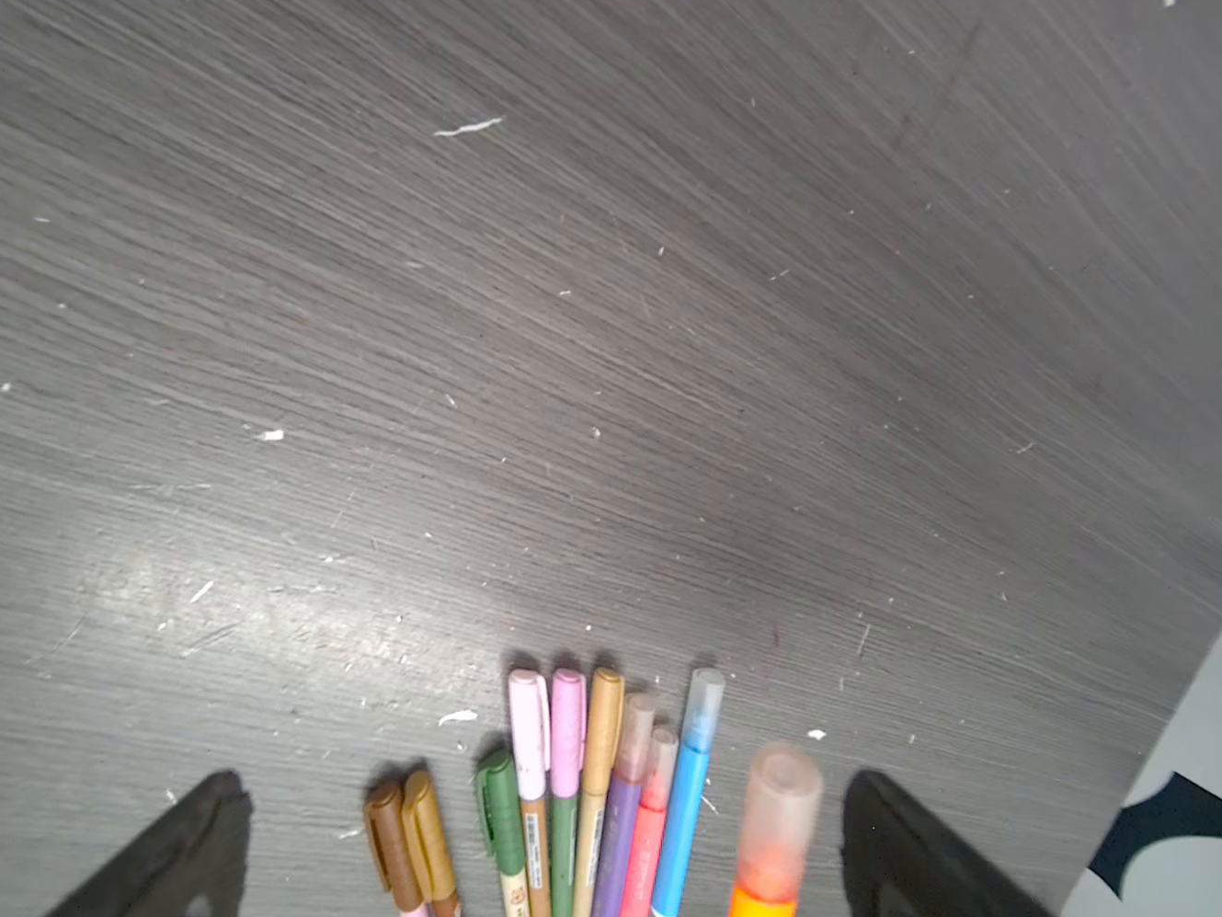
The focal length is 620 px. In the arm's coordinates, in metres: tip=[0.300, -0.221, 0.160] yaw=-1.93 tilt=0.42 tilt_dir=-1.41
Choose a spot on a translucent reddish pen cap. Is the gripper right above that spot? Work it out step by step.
Translucent reddish pen cap: at (666, 742)
Where the gripper would land: (384, 504)
Gap right in the picture ≈ 0.121 m
Gap up in the picture ≈ -0.124 m
Picture right, in the arm's axes = (cos(yaw), sin(yaw)) = (cos(-1.93), sin(-1.93)) = (-0.352, -0.936)
Picture up, in the arm's axes = (-sin(yaw), cos(yaw)) = (0.936, -0.352)
Move = gap right × picture right + gap up × picture up = 0.121 × (-0.352, -0.936) + (-0.124) × (0.936, -0.352) = (-0.159, -0.070) m
New position = tip + move = (0.300, -0.221) + (-0.159, -0.070) = (0.141, -0.291) m
Distance to move = √((-0.159)² + (-0.070)²) = 0.174 m
Lined up (within 0.02 m)? 0.174 ≥ 0.02, so no
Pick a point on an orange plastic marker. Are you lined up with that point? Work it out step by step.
Orange plastic marker: at (782, 803)
Where the gripper would land: (384, 504)
Gap right in the picture ≈ 0.072 m
Gap up in the picture ≈ -0.039 m
Picture right, in the arm's axes = (cos(yaw), sin(yaw)) = (cos(-1.93), sin(-1.93)) = (-0.352, -0.936)
Picture up, in the arm's axes = (-sin(yaw), cos(yaw)) = (0.936, -0.352)
Move = gap right × picture right + gap up × picture up = 0.072 × (-0.352, -0.936) + (-0.039) × (0.936, -0.352) = (-0.062, -0.054) m
New position = tip + move = (0.300, -0.221) + (-0.062, -0.054) = (0.238, -0.275) m
Distance to move = √((-0.062)² + (-0.054)²) = 0.082 m
Lined up (within 0.02 m)? 0.082 ≥ 0.02, so no
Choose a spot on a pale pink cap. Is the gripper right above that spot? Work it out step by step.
Pale pink cap: at (531, 727)
Where the gripper would land: (384, 504)
Gap right in the picture ≈ 0.053 m
Gap up in the picture ≈ -0.096 m
Picture right, in the arm's axes = (cos(yaw), sin(yaw)) = (cos(-1.93), sin(-1.93)) = (-0.352, -0.936)
Picture up, in the arm's axes = (-sin(yaw), cos(yaw)) = (0.936, -0.352)
Move = gap right × picture right + gap up × picture up = 0.053 × (-0.352, -0.936) + (-0.096) × (0.936, -0.352) = (-0.109, -0.016) m
New position = tip + move = (0.300, -0.221) + (-0.109, -0.016) = (0.191, -0.237) m
Distance to move = √((-0.109)² + (-0.016)²) = 0.110 m
Lined up (within 0.02 m)? 0.110 ≥ 0.02, so no
